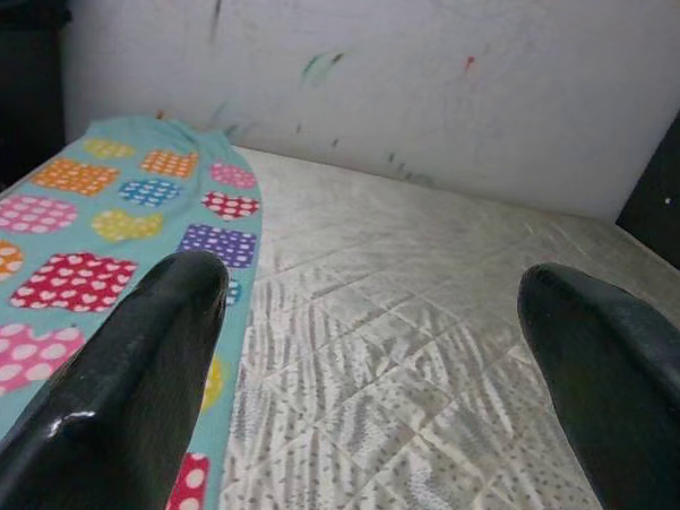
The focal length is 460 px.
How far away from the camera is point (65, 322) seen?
598 millimetres

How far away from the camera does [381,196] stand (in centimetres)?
129.1

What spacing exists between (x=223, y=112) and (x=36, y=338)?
0.930 meters

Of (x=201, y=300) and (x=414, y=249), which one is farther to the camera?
(x=414, y=249)

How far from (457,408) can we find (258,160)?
0.896 metres

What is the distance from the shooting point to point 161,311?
0.239 ft

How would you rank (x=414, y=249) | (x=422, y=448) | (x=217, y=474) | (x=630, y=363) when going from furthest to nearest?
(x=414, y=249)
(x=422, y=448)
(x=217, y=474)
(x=630, y=363)

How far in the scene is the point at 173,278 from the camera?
0.083m

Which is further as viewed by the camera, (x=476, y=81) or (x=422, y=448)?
(x=476, y=81)

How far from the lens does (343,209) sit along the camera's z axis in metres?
1.137

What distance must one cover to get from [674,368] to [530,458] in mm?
611

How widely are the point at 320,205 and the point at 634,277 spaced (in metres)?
0.861

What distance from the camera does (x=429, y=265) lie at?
992 millimetres

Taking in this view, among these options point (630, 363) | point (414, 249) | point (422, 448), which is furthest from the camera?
point (414, 249)

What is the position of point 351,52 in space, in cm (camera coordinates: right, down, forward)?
(3.2, -57.4, 129.2)

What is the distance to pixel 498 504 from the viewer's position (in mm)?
516

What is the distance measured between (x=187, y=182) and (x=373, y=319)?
547mm

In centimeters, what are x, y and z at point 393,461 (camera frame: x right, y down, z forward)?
(6.2, 24.1, 53.6)

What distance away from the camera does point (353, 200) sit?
47.48 inches

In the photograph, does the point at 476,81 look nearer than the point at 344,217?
No

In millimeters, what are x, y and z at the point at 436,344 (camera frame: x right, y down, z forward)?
(157, 145, 749)

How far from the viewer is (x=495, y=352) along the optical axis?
30.28 inches

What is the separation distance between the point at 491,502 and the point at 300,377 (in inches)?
10.69
